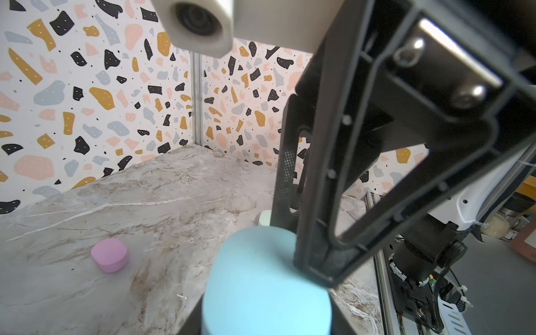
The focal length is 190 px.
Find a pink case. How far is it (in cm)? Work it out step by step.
Location: (109, 255)
Endpoints: (101, 240), (119, 270)
Span in the image = √((119 - 101)² + (270 - 240)²) = 35 px
Actual span ≈ 6.1 cm
Distance = focal length · actual span / span in the image = 190 · 6.1 / 35 = 33.1 cm
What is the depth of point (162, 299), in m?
0.29
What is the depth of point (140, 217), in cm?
41.4
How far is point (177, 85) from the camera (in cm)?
68.9
